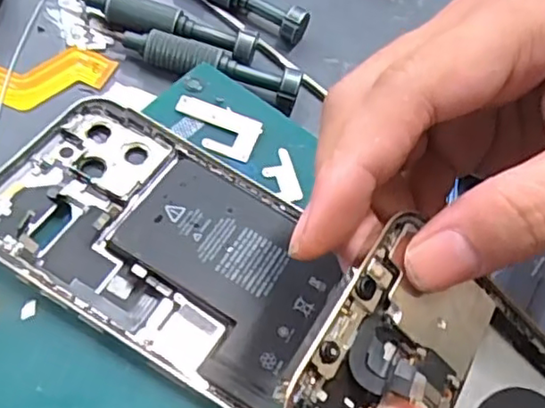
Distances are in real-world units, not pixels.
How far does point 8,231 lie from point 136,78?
0.106 meters

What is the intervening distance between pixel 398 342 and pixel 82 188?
0.421 ft

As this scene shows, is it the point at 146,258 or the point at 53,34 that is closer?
the point at 146,258

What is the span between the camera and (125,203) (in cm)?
23.6

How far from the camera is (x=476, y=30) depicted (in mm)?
172

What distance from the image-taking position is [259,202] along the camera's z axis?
24.7 cm

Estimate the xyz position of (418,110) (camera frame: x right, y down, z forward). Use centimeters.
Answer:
(3.8, -2.4, 16.8)

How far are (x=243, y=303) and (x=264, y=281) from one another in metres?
0.011

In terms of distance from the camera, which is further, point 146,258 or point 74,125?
point 74,125

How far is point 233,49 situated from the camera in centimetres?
31.0

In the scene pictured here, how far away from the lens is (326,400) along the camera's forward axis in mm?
160

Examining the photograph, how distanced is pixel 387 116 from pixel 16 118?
17.6 centimetres

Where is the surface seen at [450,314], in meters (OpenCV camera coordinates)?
(0.049, 0.030, 0.181)

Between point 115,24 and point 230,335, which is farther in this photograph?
point 115,24

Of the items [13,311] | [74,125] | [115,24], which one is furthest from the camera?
[115,24]

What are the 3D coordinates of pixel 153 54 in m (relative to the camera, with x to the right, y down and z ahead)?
(-0.055, -0.069, 0.297)

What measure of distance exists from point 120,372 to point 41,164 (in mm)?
84

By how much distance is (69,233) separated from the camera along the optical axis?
22.8 centimetres

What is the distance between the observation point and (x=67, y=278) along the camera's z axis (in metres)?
0.221

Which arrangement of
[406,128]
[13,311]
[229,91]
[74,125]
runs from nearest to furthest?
1. [406,128]
2. [13,311]
3. [74,125]
4. [229,91]

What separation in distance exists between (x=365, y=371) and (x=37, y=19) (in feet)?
0.777

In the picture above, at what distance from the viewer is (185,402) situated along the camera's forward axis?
20.9 centimetres

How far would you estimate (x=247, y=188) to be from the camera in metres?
0.249
